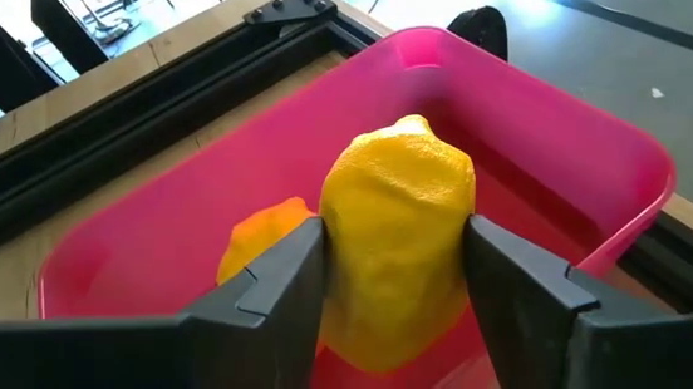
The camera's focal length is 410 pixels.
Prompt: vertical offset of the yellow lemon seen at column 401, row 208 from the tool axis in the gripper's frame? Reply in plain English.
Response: Roughly 11 mm up.

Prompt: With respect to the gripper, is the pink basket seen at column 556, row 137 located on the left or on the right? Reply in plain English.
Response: From what I can see, right.

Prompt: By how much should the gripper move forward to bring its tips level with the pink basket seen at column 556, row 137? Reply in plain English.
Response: The pink basket seen at column 556, row 137 is 44 mm ahead.

